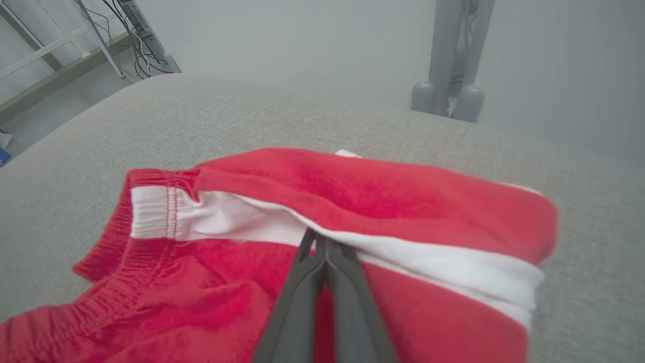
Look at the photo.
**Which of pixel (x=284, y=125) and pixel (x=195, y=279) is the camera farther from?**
pixel (x=284, y=125)

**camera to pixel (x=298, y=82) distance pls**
644 mm

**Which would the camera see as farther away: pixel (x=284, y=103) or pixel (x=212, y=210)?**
pixel (x=284, y=103)

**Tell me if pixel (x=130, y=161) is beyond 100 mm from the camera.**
yes

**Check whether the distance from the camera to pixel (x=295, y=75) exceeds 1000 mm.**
no

